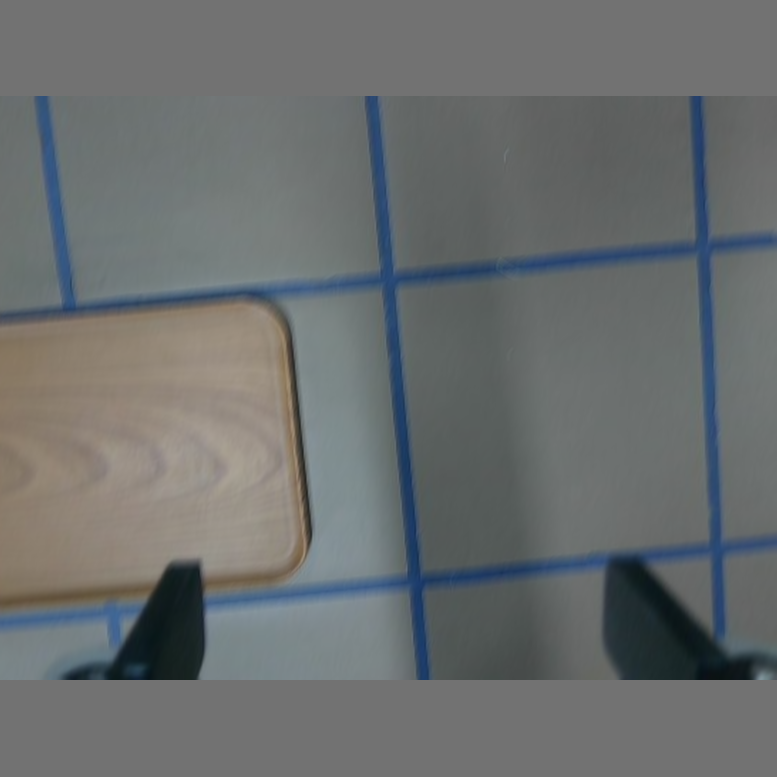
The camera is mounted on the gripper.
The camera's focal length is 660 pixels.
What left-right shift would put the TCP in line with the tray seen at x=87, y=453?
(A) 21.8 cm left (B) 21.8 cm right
A
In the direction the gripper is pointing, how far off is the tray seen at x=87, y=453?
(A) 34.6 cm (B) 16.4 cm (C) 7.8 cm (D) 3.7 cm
A
